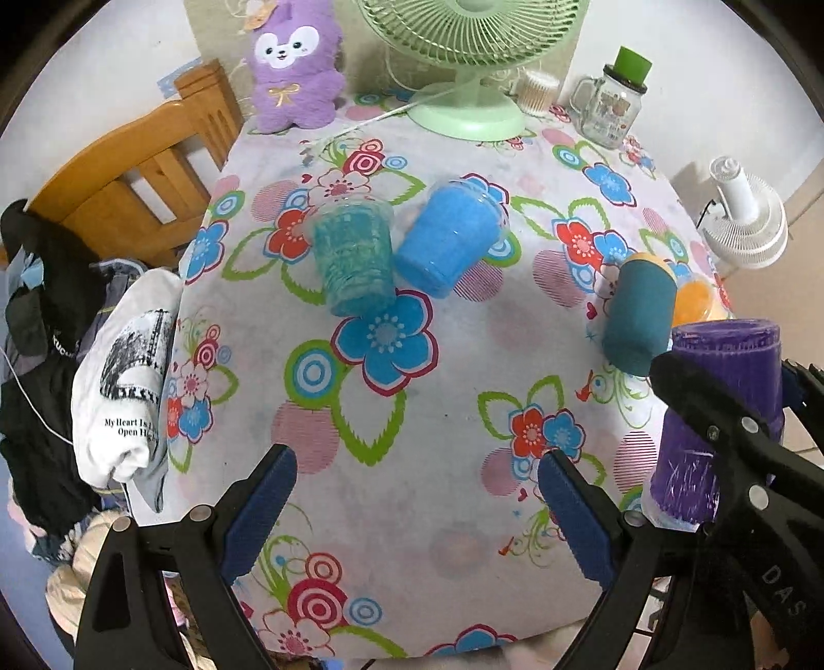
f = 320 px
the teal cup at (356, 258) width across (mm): 59
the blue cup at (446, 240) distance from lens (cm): 22.1
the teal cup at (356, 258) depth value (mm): 214
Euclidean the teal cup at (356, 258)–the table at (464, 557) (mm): 238
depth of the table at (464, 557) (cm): 20.8
